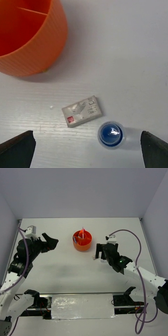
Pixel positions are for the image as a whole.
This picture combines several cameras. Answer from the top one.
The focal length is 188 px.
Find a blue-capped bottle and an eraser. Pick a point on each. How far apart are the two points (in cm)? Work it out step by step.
Blue-capped bottle: pixel (110, 134), depth ≈ 15.9 cm
Eraser: pixel (82, 112), depth ≈ 27.4 cm
Difference across the image ≈ 3.5 cm
Depth difference = 27.4 - 15.9 = 11.5 cm
Distance = sqrt(difference across the image^2 + depth difference^2) = sqrt(3.5^2 + 11.5^2) = 12.0 cm
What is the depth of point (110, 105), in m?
0.29
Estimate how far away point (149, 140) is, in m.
0.12
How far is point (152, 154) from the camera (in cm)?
11.8
